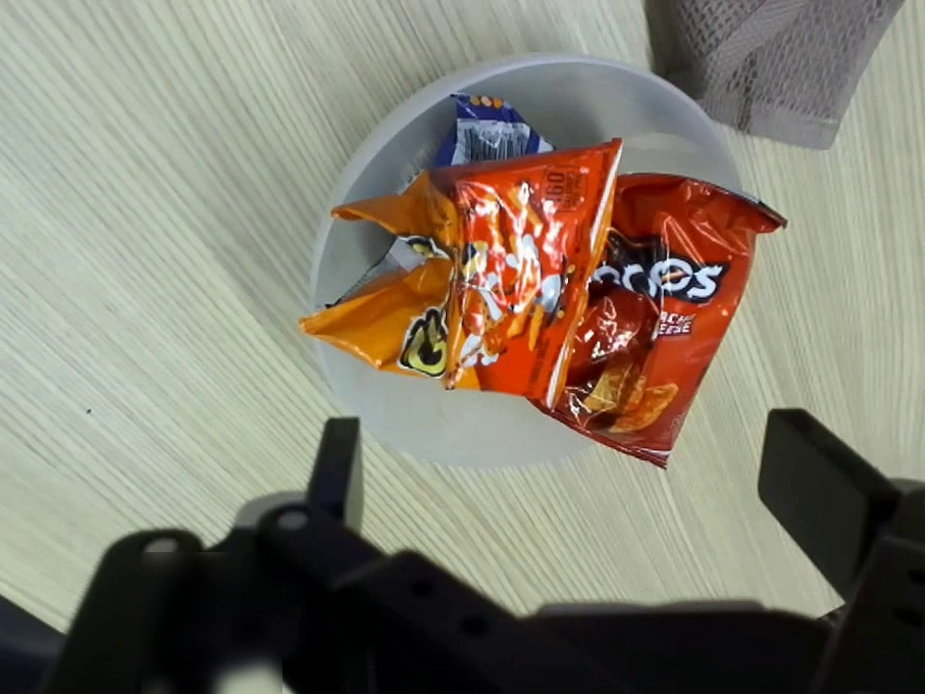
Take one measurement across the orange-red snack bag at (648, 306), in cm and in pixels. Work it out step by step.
Real span: about 12.3 cm
Opposite edges: (586, 433), (709, 185)
Span in pixels = sqrt((709 - 586)^2 + (433 - 185)^2) = 277 px
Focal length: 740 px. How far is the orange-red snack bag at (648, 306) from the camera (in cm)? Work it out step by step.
Distance from the camera = focal length * real span / span in pixels = 740 * 12.3 / 277 = 32.9 cm
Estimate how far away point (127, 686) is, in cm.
8.1
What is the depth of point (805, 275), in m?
0.473
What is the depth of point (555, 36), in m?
0.358
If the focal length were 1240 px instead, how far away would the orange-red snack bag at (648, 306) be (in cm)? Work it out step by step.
Distance from the camera = focal length * real span / span in pixels = 1240 * 12.3 / 277 = 55.1 cm
